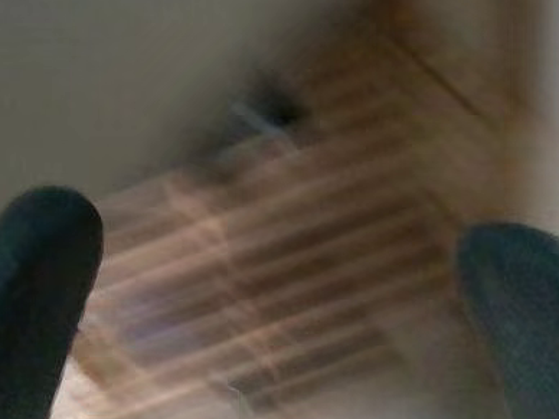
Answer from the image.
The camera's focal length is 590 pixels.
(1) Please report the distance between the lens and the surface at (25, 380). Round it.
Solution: 3in.
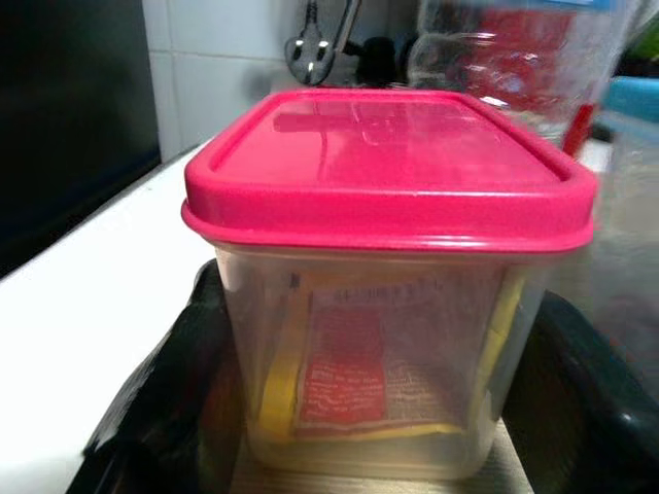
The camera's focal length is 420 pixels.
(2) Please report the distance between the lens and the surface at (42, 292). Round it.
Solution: 5in.
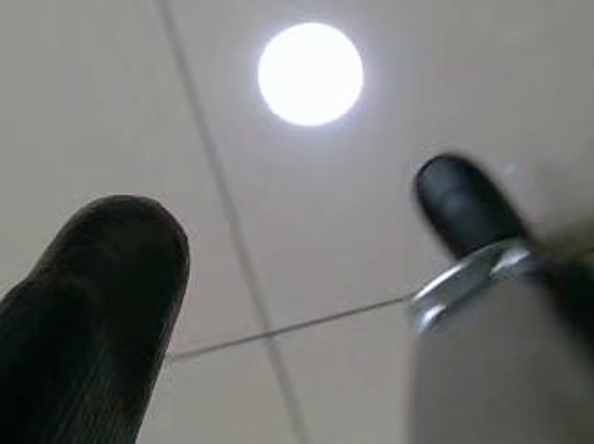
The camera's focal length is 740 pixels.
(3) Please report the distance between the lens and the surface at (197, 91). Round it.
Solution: 26in.
